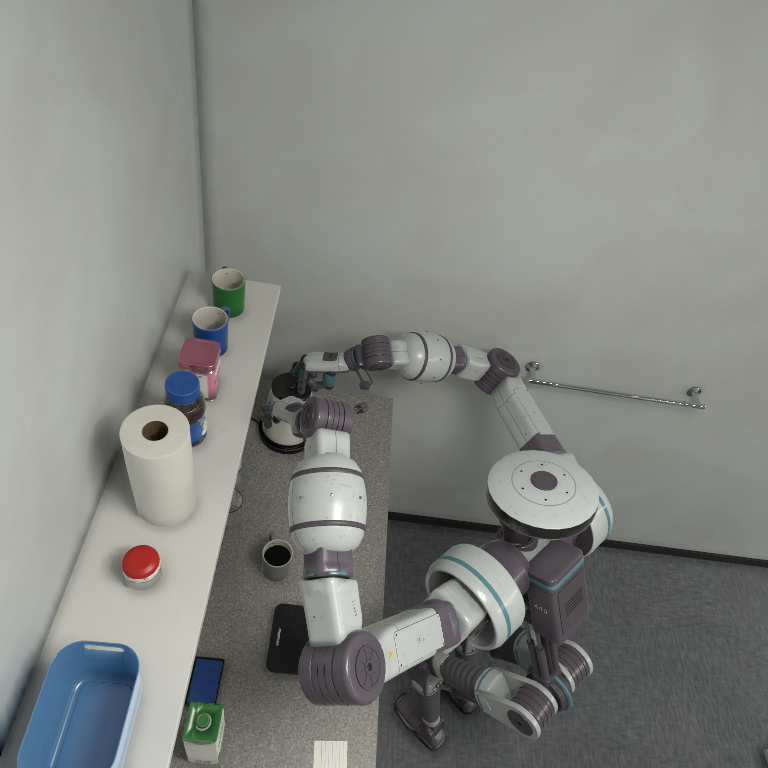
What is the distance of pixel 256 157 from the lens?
5.249 feet

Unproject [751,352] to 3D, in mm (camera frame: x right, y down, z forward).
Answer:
(1166, -100, 2029)

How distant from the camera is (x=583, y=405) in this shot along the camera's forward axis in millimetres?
2262

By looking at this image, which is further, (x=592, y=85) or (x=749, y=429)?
(x=749, y=429)

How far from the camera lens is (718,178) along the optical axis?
5.200 ft

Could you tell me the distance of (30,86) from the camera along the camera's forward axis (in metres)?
0.742

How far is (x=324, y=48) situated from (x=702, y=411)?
1.732m

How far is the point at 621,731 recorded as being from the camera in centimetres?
248.5

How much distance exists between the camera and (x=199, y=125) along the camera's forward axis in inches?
60.77

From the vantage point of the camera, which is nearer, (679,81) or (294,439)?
(679,81)

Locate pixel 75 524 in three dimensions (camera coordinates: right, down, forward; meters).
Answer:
(-0.533, 0.243, 1.105)

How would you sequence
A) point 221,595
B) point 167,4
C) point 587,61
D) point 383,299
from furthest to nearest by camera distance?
point 383,299
point 221,595
point 587,61
point 167,4

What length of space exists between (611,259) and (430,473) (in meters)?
1.195

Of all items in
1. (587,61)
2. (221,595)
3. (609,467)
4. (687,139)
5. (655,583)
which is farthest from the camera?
(655,583)

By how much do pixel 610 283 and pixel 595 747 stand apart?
1.777m

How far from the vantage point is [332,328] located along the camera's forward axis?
2.035m

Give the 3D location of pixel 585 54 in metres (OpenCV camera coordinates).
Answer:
(0.435, -0.712, 1.381)

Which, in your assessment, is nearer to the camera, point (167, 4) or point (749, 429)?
point (167, 4)

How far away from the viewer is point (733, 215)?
1.661 m

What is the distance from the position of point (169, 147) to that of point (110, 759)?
1.118 meters

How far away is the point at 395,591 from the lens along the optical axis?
269.7cm

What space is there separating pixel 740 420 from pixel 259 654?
71.37 inches

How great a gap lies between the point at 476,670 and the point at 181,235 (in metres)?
1.459
